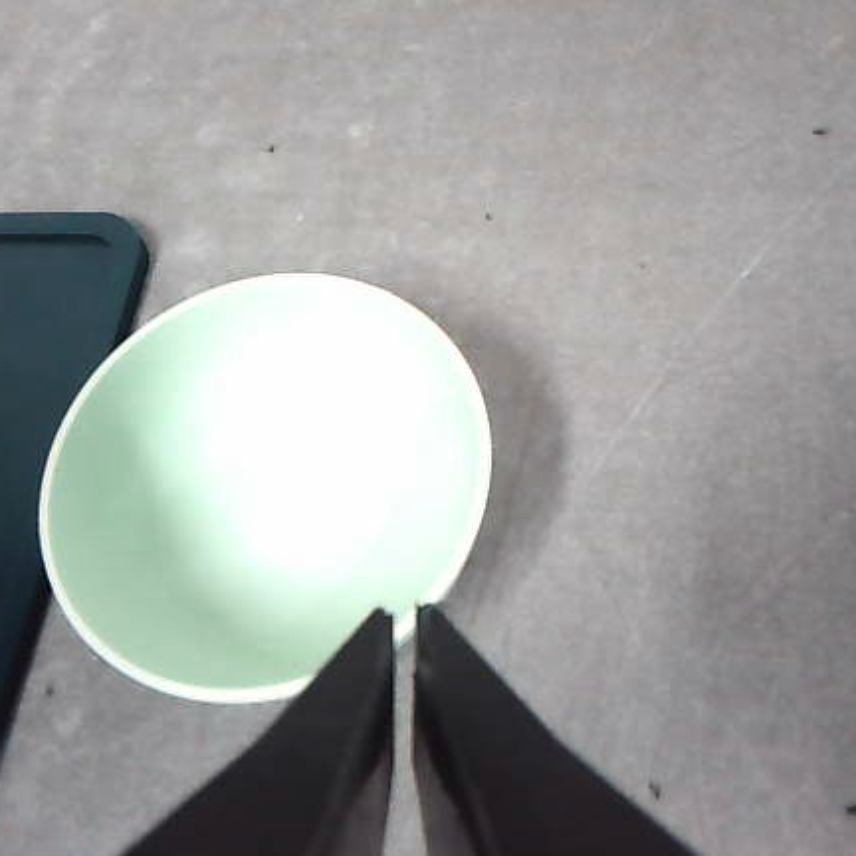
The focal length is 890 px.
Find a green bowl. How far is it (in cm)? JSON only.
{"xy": [268, 472], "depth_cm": 33.0}
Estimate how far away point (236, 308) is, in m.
0.303
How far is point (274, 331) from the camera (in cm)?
31.1
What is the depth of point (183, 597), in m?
0.301
